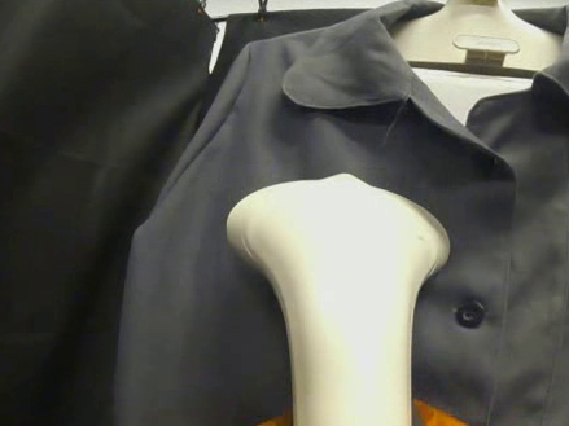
1. Determine whether the point at [532, 36] is located at a distance greater than 20 centimeters from the camera.
yes
2. In this picture, how far from the camera is the cream garment steamer at [345, 336] in centimetres? Reply in plain English.
The cream garment steamer at [345, 336] sits about 12.2 centimeters away.
3. Camera distance of the point at [175, 14] in centimetres? Reply in plain English.
Somewhere near 110.2 centimeters.
4. Work out how much farther the point at [86, 301] lies from the camera than the point at [126, 346] does. Report lengths in centimetres. Reply in plain English.
Something like 60.8 centimeters.
5. What depth does the camera see the point at [21, 385] at in centimetres? Reply in plain English.
Maybe 63.3 centimeters.
